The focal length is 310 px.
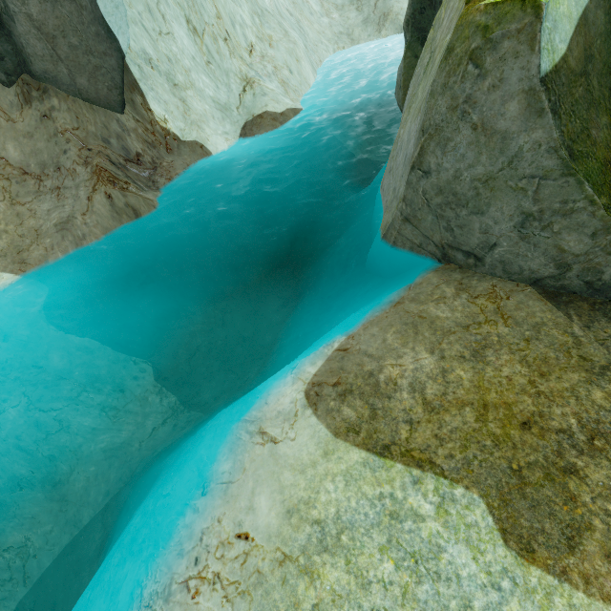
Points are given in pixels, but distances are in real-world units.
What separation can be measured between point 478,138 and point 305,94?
769 inches

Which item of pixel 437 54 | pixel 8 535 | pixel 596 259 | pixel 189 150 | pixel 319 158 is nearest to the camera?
pixel 596 259

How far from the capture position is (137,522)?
6238mm

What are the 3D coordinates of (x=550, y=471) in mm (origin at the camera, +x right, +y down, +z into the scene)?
(3729, 2522, 4652)

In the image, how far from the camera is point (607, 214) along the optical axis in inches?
218

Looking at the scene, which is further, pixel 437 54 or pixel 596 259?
pixel 437 54

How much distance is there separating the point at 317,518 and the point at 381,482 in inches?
45.8

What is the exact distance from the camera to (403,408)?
568 centimetres

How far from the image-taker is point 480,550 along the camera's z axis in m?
4.22

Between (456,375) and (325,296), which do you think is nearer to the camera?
(456,375)

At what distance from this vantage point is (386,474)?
5031 millimetres

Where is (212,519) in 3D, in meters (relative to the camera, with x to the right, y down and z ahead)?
(-1.62, 3.72, 5.31)

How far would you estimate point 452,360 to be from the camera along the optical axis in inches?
241

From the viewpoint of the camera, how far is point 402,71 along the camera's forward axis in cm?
1252

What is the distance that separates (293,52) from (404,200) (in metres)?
20.1

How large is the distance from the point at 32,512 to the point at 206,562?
384 inches

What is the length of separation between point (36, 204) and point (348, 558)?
16816mm

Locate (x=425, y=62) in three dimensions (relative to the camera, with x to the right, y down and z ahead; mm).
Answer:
(3111, -6310, 7934)

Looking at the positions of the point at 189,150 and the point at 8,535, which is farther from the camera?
the point at 189,150

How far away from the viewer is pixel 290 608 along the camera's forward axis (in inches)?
166

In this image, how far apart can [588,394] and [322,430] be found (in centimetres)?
465

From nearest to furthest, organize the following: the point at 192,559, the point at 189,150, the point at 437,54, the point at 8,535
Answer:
the point at 192,559 < the point at 437,54 < the point at 8,535 < the point at 189,150

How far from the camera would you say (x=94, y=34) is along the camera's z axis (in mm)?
12648
